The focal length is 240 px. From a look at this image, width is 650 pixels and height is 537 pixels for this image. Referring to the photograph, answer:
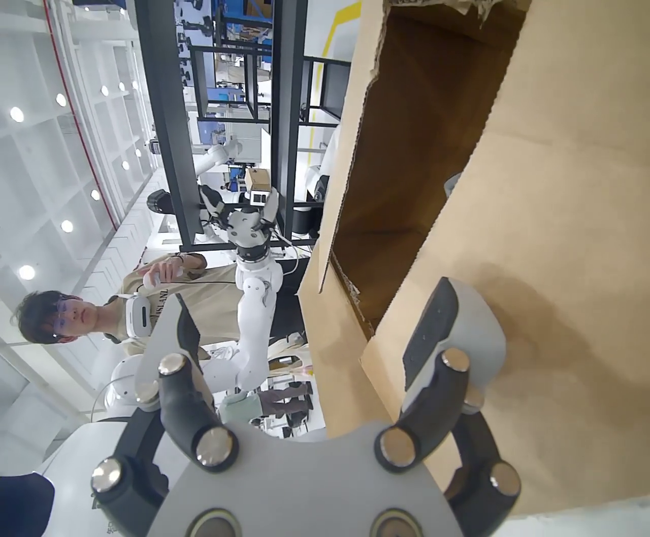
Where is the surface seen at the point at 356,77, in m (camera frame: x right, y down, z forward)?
(0.032, -0.159, 0.197)

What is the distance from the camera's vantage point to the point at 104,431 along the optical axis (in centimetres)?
38.2

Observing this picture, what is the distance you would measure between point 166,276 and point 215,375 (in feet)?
1.621

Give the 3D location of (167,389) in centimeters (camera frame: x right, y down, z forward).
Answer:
(-4.4, 3.5, 7.0)

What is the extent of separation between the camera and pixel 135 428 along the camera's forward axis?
70 millimetres

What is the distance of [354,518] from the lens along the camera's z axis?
5.1 cm

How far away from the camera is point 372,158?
293 millimetres

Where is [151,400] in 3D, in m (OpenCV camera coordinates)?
(-0.050, 0.040, 0.072)

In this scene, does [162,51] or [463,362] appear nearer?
[463,362]

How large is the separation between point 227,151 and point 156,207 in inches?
24.30

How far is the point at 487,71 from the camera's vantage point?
25.1 cm

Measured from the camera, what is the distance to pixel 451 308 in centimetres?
8.1

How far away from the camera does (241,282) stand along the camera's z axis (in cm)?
57.9

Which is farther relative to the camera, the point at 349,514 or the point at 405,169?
the point at 405,169

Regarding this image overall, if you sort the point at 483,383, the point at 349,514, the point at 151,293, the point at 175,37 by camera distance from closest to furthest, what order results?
1. the point at 349,514
2. the point at 483,383
3. the point at 175,37
4. the point at 151,293

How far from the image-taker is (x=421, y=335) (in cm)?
9.3

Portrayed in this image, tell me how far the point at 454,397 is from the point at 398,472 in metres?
0.024

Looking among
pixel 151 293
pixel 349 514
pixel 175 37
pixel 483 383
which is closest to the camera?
pixel 349 514

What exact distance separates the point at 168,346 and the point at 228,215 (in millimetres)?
403

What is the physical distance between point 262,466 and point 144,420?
42 millimetres

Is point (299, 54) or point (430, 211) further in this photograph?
point (299, 54)

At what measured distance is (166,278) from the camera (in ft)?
2.972
